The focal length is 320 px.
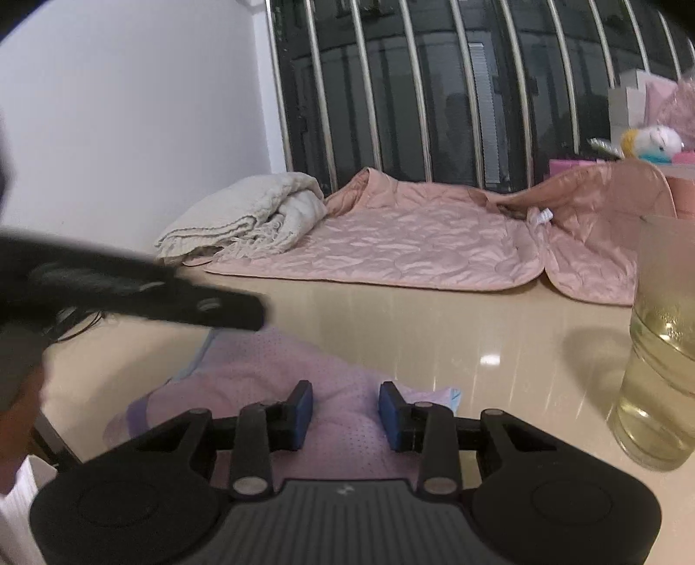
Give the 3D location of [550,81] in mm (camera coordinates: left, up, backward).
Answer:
(-511, 581, -522)

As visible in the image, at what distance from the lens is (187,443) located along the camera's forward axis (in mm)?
67

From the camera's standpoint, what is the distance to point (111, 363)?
0.852ft

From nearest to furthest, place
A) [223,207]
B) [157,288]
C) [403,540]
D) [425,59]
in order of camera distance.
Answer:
1. [403,540]
2. [157,288]
3. [223,207]
4. [425,59]

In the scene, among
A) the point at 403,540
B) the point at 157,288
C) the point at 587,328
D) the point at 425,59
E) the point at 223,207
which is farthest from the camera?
the point at 425,59

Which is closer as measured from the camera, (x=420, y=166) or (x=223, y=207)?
(x=223, y=207)

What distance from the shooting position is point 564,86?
1.669 feet

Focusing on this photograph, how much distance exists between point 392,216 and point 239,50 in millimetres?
773

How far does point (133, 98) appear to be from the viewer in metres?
0.481

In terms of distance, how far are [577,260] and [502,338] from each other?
0.683 feet

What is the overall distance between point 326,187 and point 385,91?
1.117 ft

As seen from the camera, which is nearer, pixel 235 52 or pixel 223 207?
pixel 223 207

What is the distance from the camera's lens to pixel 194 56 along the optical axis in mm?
593

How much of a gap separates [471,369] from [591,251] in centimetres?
32.6

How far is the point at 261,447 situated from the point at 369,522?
33 millimetres

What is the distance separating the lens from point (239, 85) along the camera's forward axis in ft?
2.555

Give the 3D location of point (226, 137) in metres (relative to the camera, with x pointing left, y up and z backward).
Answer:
(0.339, 0.510, -0.790)

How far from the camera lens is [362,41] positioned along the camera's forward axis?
0.624 metres

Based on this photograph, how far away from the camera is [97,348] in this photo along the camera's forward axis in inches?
11.66

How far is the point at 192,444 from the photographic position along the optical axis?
0.067 m

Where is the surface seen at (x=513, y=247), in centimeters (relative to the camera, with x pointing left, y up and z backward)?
(-23.0, 9.3, -39.3)

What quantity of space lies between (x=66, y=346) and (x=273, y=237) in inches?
14.10

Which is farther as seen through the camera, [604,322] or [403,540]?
[604,322]
